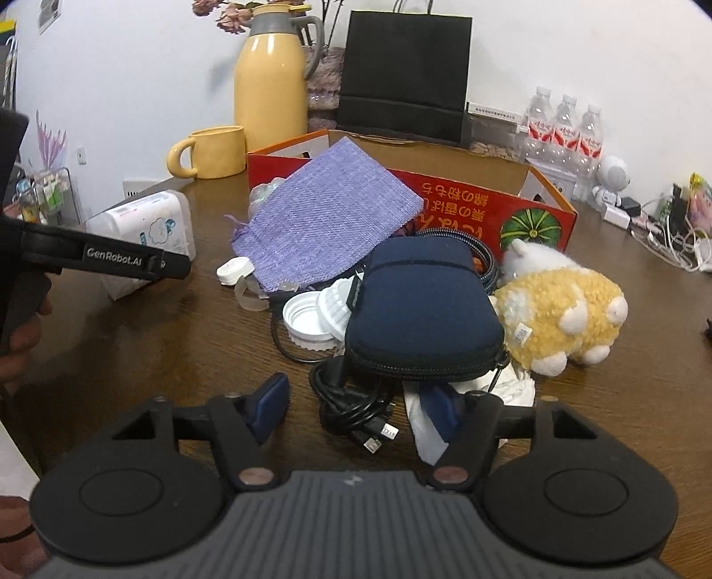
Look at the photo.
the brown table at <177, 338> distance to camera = 19.3 centimeters
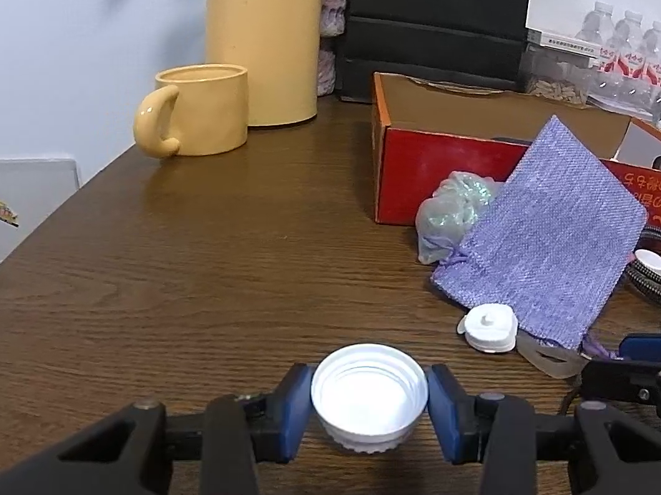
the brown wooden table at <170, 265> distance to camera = 26.5 centimeters
